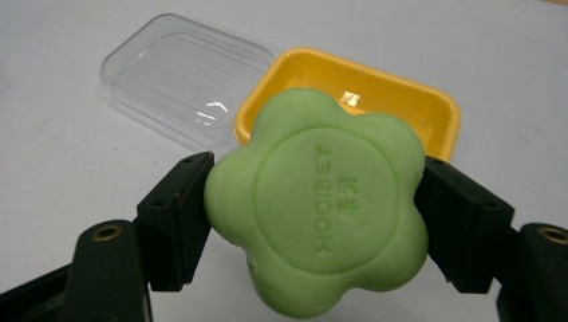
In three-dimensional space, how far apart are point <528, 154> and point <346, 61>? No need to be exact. 146 millimeters
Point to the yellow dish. <442, 114>
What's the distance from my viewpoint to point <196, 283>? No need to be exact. 171 millimeters
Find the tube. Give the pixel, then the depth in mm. tube not found
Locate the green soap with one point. <319, 207>
